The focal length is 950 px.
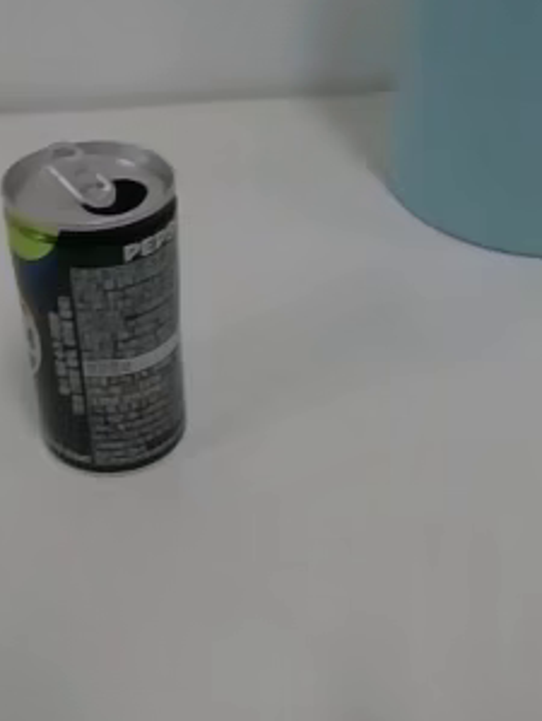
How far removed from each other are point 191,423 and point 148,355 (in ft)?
0.185

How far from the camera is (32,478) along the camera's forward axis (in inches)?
13.22

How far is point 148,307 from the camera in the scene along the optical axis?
299 millimetres

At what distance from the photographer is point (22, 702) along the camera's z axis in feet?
0.867

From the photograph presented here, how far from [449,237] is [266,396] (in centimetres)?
15.6

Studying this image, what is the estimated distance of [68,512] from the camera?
12.71 inches

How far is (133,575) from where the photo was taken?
0.988ft

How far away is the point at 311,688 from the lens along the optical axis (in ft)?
0.877

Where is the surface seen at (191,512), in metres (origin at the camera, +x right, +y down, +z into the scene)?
(-0.027, 0.052, 0.323)

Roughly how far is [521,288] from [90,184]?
0.748ft

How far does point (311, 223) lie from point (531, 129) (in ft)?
0.390

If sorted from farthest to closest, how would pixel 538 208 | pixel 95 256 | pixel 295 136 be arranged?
1. pixel 295 136
2. pixel 538 208
3. pixel 95 256

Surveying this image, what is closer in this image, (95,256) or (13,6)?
(95,256)

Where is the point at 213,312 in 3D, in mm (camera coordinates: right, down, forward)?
(-25, -21, 419)

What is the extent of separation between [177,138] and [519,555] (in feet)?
1.099

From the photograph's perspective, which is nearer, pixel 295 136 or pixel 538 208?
pixel 538 208

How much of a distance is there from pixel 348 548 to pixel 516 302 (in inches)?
6.77

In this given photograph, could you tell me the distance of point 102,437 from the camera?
32.6 centimetres

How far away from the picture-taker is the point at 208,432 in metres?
0.357

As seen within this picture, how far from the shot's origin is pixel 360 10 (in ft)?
1.876

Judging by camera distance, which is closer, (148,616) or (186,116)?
(148,616)

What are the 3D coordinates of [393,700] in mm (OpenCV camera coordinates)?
(35, 96, 264)

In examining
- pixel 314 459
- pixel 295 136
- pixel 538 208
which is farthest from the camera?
pixel 295 136
